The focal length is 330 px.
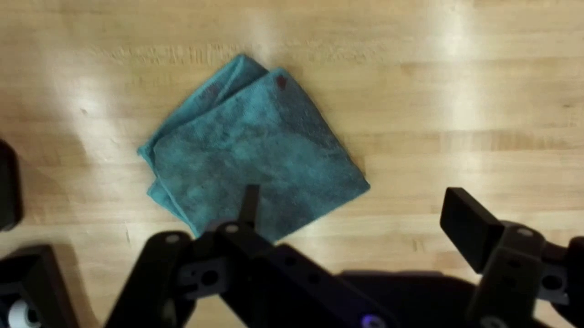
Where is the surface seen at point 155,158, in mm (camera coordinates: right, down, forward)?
(-154, -6, 376)

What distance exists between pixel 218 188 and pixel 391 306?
33.8 centimetres

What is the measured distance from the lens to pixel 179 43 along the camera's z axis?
0.364 metres

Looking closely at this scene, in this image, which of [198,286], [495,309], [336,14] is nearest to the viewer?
[495,309]

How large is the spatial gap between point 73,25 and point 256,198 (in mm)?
342

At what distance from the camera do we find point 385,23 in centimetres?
36.1

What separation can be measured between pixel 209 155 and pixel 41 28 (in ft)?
0.722

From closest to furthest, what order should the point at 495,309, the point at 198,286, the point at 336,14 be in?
the point at 495,309 < the point at 198,286 < the point at 336,14

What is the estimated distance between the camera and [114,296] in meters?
0.463

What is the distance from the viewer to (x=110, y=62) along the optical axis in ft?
1.208

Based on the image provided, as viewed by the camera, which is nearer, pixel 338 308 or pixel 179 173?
pixel 338 308

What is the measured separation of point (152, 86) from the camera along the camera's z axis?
0.376 m

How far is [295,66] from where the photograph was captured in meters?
0.373

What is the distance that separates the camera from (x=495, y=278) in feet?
0.277

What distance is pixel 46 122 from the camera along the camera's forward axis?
0.384 meters

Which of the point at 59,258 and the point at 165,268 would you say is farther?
the point at 59,258

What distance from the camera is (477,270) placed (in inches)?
5.32

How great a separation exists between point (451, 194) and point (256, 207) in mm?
91

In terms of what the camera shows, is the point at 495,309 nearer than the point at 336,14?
Yes

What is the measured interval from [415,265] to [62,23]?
0.506 meters

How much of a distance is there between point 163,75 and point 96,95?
8.0 centimetres

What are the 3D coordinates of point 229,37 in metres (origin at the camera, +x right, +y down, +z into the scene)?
(-0.068, -0.138, 0.363)

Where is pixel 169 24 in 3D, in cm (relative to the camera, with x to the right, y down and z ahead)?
(-13.2, -15.0, 35.8)
